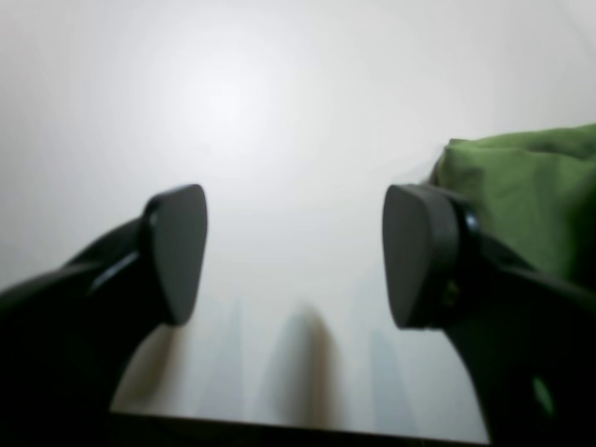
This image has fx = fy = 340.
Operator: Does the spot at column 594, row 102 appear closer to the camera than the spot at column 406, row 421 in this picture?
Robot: nope
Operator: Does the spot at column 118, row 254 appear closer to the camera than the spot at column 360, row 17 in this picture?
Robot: yep
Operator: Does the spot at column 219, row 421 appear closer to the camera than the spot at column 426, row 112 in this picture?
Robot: yep
